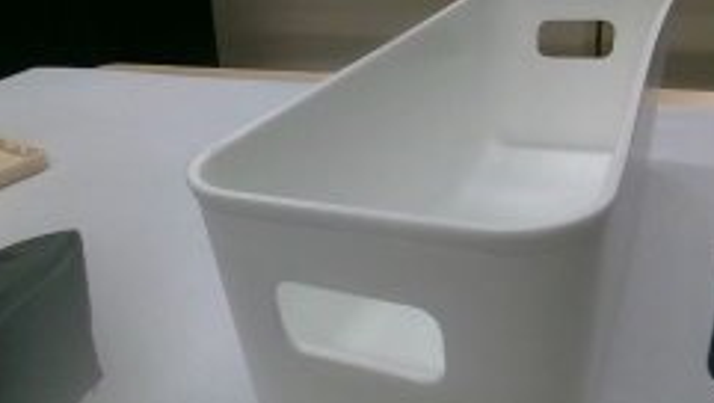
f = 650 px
Is point (528, 125) more remote from the camera than point (66, 10)? (Y/N)

N

From the camera, how far is point (351, 128)? Measure in mm. No need to be exact.

227mm

Roughly how far is point (528, 125) from point (377, 223) in the actual scene? Measure in mm. No need to be exact.

277mm

